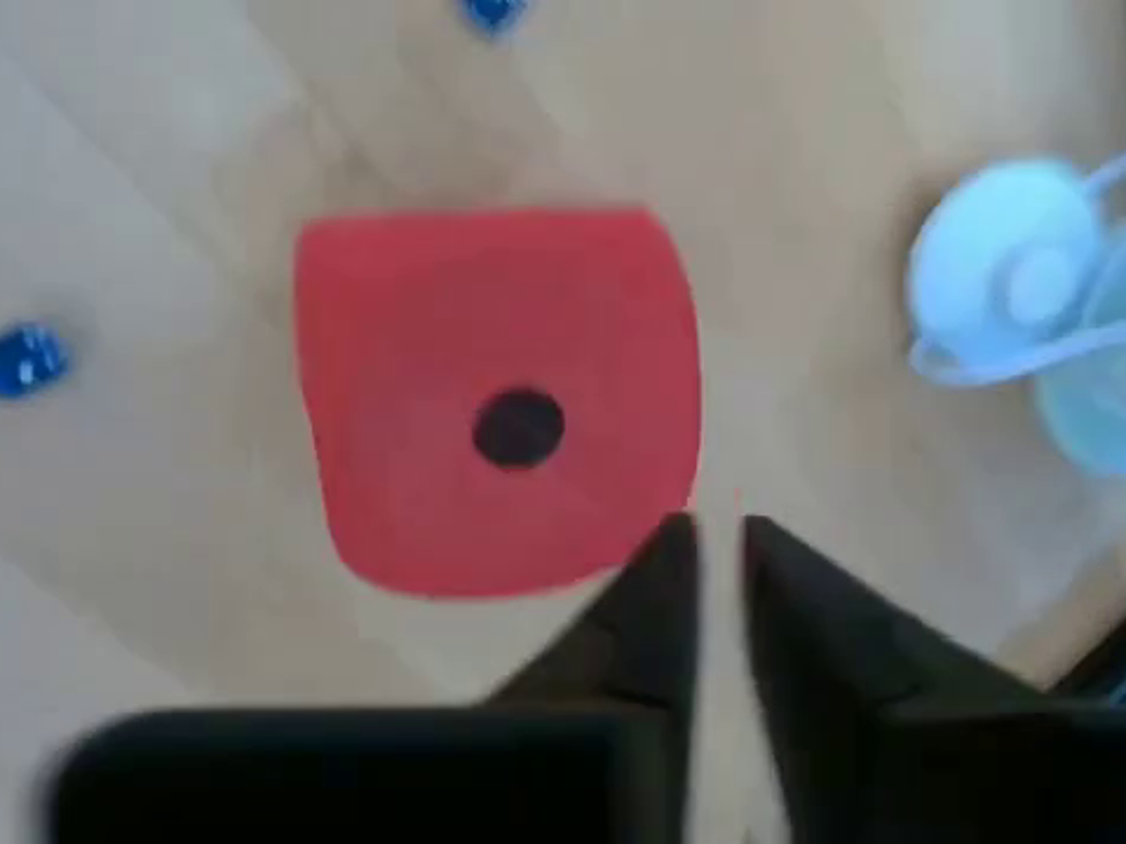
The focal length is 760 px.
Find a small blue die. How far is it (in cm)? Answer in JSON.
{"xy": [15, 362], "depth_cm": 18.0}
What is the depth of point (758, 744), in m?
0.301
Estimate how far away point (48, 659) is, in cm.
21.0
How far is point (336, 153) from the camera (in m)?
0.199
